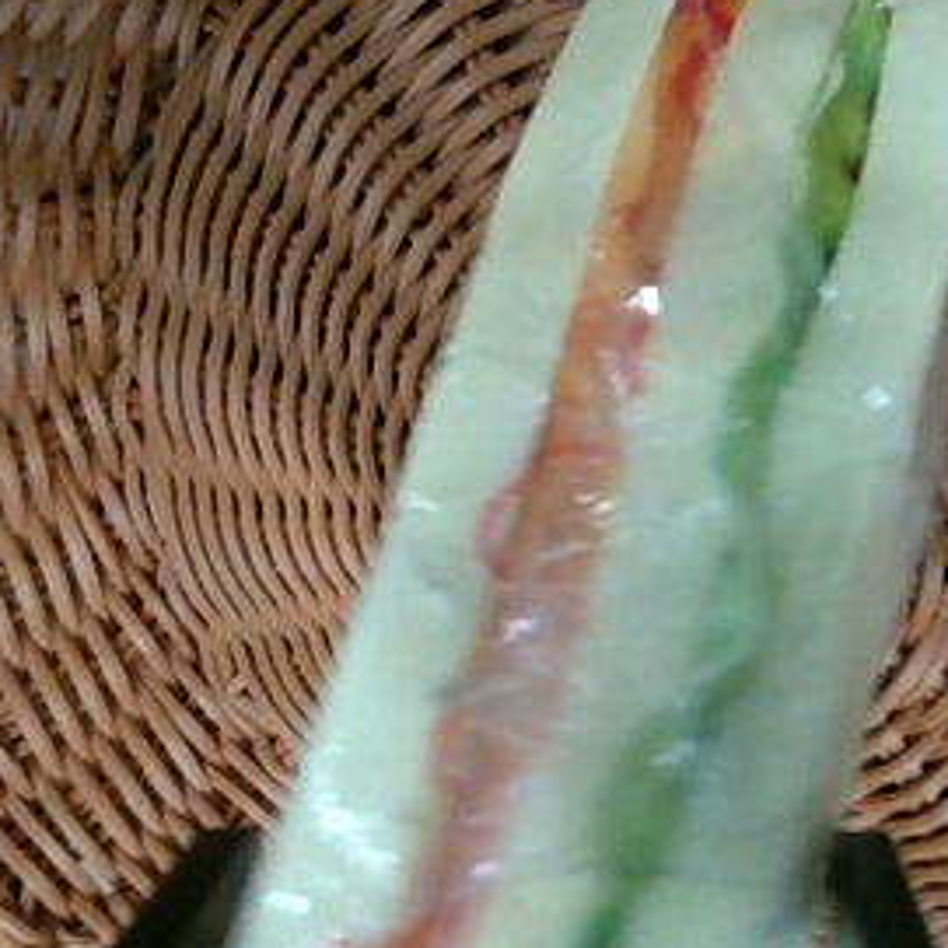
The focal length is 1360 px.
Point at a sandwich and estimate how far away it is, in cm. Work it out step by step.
Location: (645, 603)
Opposite edges: (380, 547), (866, 702)
Size in pixels = √((866 - 380)² + (702 - 547)²) = 510 px
True size ≈ 5.2 cm
Depth = focal length · true size / size in pixels = 1360 · 5.2 / 510 = 13.9 cm
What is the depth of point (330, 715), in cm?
13.2
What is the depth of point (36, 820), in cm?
23.9
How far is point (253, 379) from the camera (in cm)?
22.9
